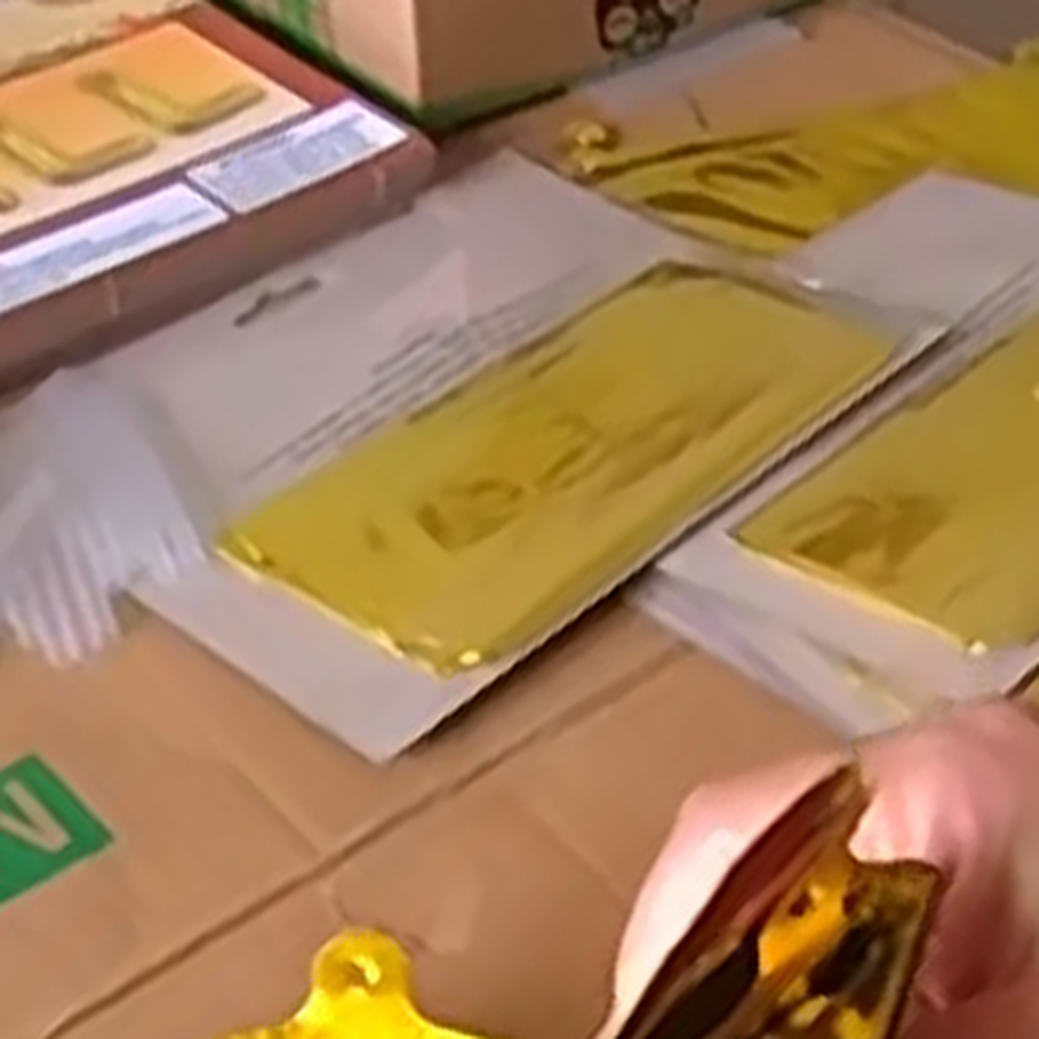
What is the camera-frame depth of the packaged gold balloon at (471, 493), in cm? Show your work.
Edges: (136, 591), (920, 348)
True size parallel to the image plane: about 20.2 cm
Apparent size = sqrt((920 - 136)^2 + (591 - 348)^2) = 821 px
Focal length: about 2140 px
Depth = focal length * true size / apparent size = 2140 * 20.2 / 821 = 52.7 cm
